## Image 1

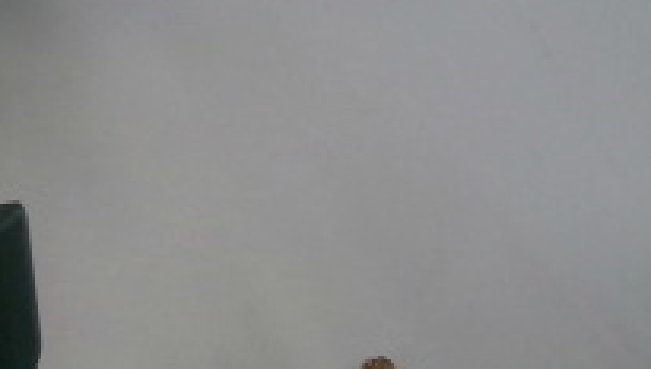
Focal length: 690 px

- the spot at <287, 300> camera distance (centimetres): 23.1
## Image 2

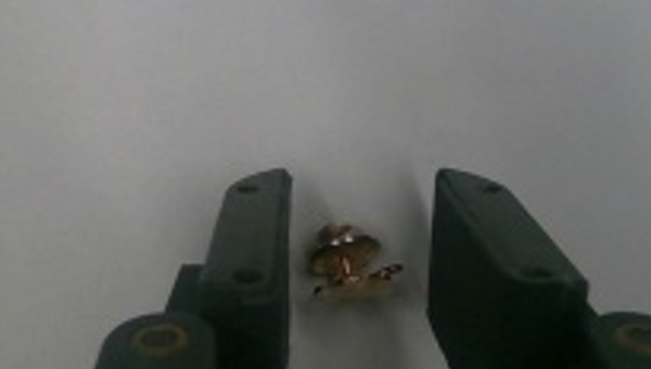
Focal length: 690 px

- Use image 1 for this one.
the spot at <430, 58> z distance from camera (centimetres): 31.3
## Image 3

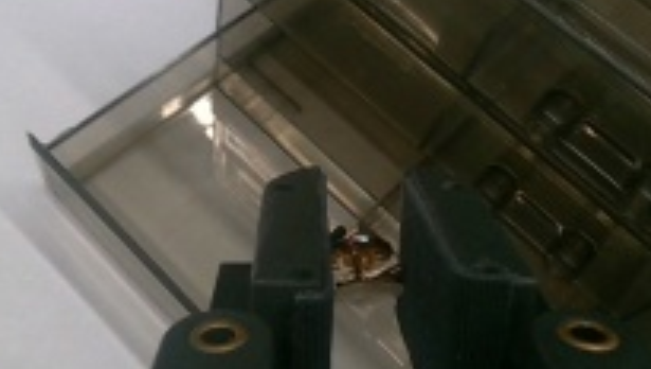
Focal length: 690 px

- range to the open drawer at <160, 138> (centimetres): 22.4
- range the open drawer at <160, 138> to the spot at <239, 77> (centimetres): 3.7
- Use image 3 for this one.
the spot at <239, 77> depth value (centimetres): 24.2
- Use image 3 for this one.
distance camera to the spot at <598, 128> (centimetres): 15.1
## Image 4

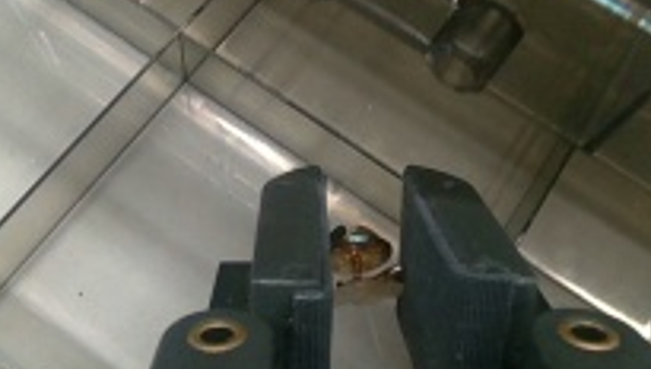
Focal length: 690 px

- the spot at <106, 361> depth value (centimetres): 12.1
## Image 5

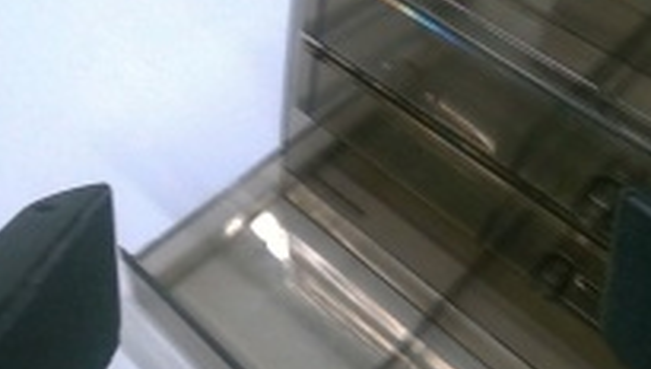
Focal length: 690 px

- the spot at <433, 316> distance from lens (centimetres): 23.6
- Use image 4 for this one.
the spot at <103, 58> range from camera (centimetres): 14.4
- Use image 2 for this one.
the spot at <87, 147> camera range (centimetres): 11.0
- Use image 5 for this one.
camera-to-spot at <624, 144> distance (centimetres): 15.8
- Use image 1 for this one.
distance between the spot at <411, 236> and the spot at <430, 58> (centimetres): 10.1
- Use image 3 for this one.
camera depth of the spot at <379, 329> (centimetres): 21.1
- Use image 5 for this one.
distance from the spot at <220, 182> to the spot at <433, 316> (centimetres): 9.3
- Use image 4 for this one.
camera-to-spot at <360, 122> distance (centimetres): 14.6
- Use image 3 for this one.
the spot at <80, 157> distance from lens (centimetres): 21.3
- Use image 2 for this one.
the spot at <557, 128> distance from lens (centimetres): 11.7
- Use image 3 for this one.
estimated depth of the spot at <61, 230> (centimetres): 20.4
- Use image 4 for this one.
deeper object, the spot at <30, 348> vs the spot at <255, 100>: spot at <255, 100>
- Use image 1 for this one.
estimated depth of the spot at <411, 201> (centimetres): 25.9
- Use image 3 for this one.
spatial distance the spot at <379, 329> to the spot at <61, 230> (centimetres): 10.1
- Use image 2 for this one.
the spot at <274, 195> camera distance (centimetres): 9.6
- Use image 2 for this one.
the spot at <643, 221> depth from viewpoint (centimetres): 11.7
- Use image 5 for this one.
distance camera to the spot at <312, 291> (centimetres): 23.7
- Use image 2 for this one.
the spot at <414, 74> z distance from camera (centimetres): 11.5
